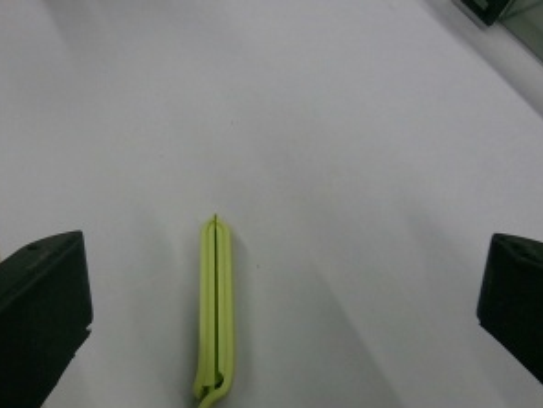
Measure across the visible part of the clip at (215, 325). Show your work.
Actual size ≈ 5.8 cm
Edges: (212, 407), (221, 218)
Size in the image = √((221 − 212)² + (407 − 218)²) = 189 px
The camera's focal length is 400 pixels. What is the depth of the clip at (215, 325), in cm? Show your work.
Depth = focal length × actual size ÷ size in the image = 400 × 5.8 ÷ 189 = 12.3 cm
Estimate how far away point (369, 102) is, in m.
0.169
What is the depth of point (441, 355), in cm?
12.9
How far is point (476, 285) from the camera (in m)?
0.137
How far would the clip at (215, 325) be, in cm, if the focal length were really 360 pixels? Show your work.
Depth = focal length × actual size ÷ size in the image = 360 × 5.8 ÷ 189 = 11.0 cm
